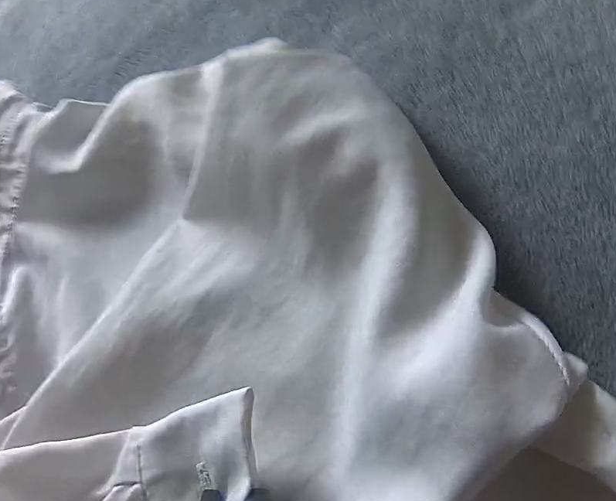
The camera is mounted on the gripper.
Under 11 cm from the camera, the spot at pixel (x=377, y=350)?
no

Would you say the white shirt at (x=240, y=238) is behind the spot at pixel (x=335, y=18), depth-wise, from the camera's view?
no

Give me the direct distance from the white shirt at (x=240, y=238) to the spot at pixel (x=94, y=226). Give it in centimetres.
~9.0 cm

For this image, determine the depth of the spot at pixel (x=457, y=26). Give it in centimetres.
~21.9 cm

